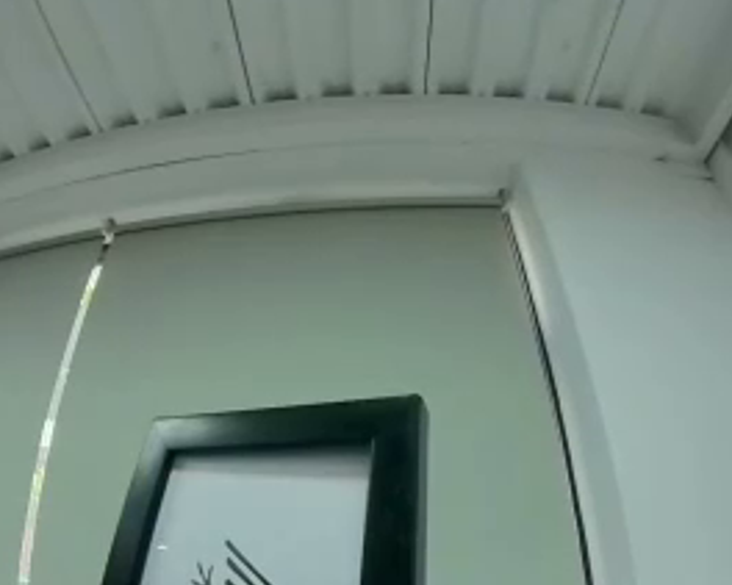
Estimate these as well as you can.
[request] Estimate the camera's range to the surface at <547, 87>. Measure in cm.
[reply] 157.6 centimeters or so.
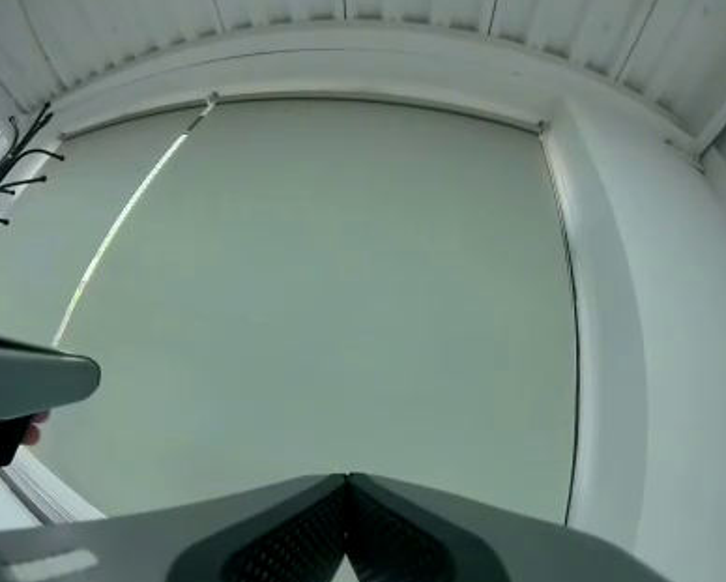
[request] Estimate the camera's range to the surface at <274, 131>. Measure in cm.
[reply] 114.6 centimeters or so.
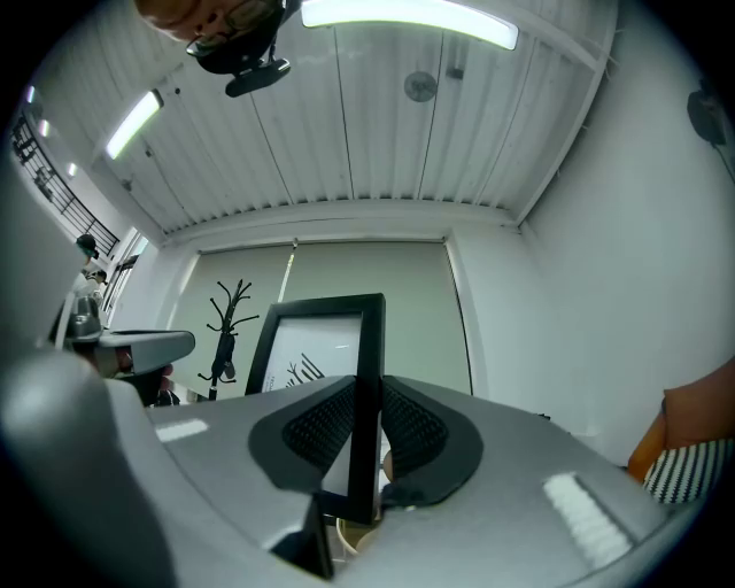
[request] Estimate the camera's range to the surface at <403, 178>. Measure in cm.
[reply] 146.7 centimeters or so.
